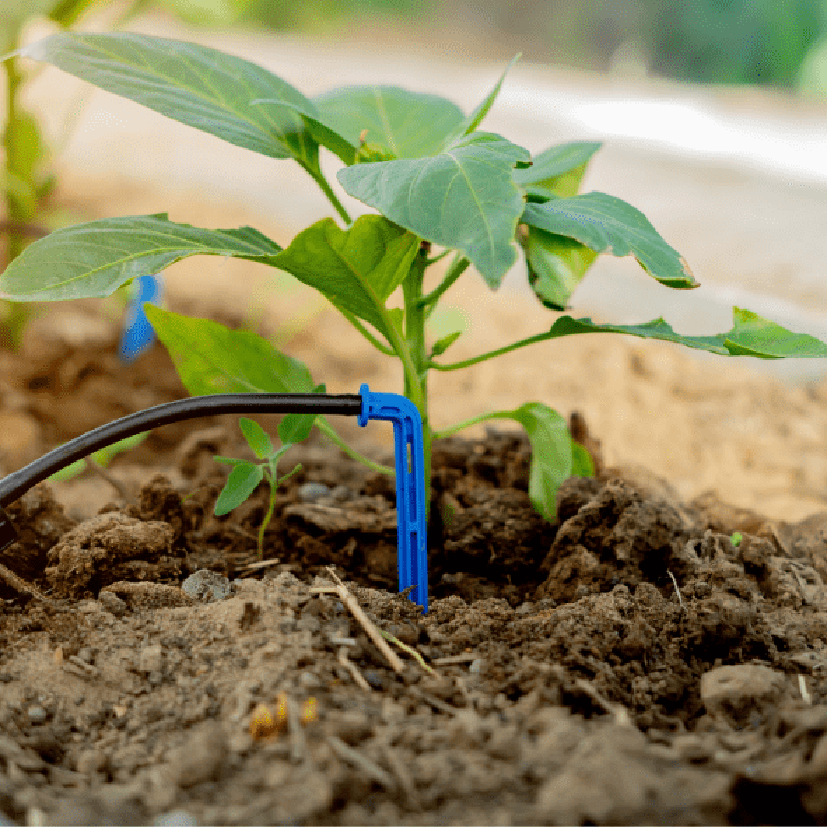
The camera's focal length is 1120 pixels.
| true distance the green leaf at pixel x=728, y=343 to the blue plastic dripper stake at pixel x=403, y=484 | 8.7 centimetres. |
